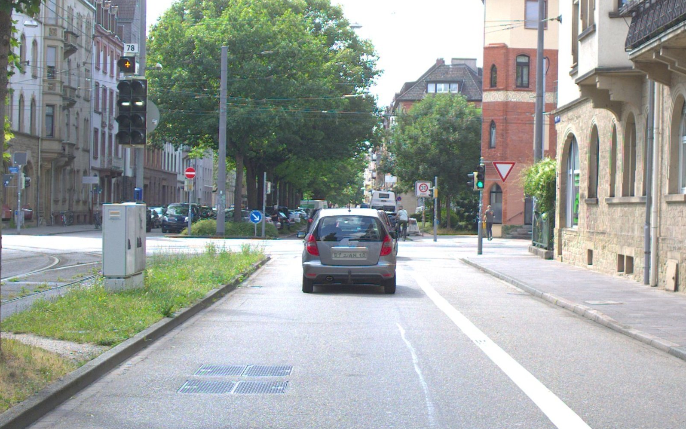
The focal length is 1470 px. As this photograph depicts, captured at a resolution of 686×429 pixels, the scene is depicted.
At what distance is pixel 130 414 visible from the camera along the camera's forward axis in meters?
10.9

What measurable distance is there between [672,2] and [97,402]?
17.5 m

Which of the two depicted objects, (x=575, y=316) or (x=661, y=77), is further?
(x=661, y=77)

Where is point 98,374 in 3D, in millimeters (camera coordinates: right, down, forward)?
(-2109, 1373, 12708)

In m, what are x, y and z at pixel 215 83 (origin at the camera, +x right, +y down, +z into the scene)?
(-6.74, -6.92, 78.30)

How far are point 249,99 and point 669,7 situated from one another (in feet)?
169

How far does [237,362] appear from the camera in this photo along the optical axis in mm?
14691

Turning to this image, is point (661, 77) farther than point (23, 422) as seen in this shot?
Yes

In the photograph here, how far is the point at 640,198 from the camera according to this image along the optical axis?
1299 inches

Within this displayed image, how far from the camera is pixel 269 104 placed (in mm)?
79420

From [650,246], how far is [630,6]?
5.17m

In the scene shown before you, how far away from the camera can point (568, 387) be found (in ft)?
43.5

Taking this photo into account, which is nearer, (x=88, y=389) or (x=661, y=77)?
(x=88, y=389)

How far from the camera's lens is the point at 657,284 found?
99.3 feet

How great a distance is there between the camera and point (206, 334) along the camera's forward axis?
17.9 metres

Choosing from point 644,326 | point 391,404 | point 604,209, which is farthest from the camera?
point 604,209

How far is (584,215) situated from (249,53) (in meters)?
37.7

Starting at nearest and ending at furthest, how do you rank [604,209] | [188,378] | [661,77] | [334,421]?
[334,421]
[188,378]
[661,77]
[604,209]

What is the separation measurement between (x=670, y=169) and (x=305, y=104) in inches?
1947

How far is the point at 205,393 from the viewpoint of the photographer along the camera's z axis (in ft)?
40.5

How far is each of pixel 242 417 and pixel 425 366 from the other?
4056 mm

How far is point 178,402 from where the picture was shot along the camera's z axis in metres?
11.6

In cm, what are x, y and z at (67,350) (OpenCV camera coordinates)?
(-277, 136, 1482)
